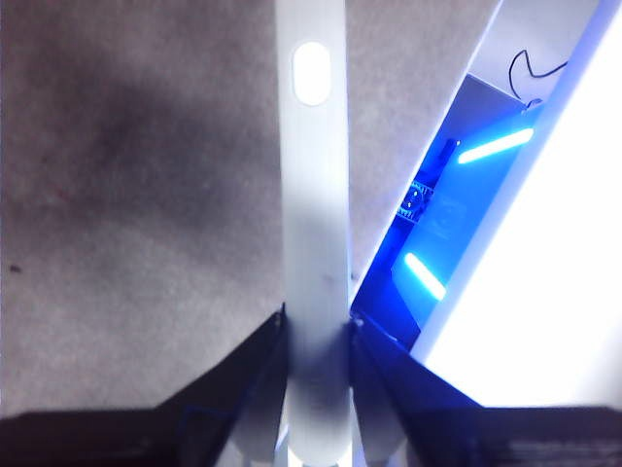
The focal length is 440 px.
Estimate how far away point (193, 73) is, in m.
0.203
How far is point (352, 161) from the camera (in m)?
0.213
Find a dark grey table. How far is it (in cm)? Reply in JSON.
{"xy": [126, 224], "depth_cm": 21.0}
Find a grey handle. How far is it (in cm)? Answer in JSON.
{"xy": [316, 242], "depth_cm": 11.4}
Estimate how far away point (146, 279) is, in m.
0.214
